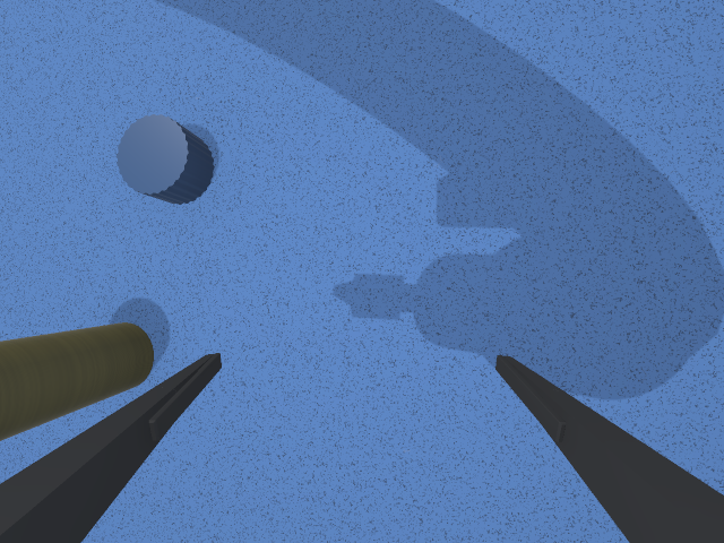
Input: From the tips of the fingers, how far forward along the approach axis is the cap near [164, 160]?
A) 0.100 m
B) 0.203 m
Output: A) 0.100 m
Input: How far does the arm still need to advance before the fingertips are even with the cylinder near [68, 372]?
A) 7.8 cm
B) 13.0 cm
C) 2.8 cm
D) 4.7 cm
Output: D) 4.7 cm
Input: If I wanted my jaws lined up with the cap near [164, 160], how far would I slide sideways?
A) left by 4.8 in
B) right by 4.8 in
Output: A) left by 4.8 in
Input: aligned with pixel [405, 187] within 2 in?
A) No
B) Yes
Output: A) No
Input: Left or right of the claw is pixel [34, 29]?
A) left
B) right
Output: A) left
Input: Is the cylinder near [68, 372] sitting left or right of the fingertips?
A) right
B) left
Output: B) left
